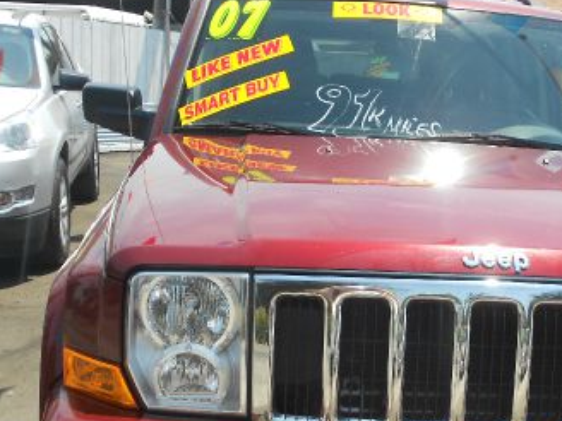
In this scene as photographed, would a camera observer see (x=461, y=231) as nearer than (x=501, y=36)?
Yes

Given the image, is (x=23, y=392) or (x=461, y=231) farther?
(x=23, y=392)

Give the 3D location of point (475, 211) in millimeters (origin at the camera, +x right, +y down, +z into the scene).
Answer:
(472, 1, 2350)

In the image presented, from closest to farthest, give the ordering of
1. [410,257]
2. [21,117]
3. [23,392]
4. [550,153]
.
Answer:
[410,257], [550,153], [23,392], [21,117]

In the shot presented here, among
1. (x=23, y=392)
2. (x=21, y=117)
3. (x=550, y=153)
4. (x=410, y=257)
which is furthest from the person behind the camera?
(x=21, y=117)

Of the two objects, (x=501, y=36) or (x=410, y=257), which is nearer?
(x=410, y=257)

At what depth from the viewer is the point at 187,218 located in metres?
2.31

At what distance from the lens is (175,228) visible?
2.25 m

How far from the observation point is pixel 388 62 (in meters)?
3.55

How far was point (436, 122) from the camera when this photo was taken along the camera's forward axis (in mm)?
3362

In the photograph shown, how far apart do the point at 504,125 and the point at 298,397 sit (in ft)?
5.27

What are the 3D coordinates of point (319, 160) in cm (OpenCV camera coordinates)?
(11, -15, 289)

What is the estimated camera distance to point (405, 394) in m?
2.14

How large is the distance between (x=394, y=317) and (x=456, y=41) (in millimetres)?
1822

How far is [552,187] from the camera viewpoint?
2664 millimetres

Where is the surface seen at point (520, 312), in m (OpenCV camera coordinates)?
(0.52, 0.22, 2.09)

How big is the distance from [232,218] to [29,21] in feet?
18.9

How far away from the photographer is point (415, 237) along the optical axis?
7.05 ft

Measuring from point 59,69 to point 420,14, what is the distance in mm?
4575

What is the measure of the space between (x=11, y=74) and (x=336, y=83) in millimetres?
4016

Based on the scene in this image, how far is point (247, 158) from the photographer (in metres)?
2.92

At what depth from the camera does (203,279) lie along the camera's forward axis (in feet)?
7.05

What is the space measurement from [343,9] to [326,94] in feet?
1.53
